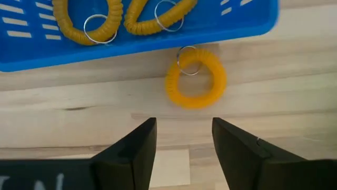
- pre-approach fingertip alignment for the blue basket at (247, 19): right by 4 cm and up by 6 cm
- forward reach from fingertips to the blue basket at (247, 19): 1 cm
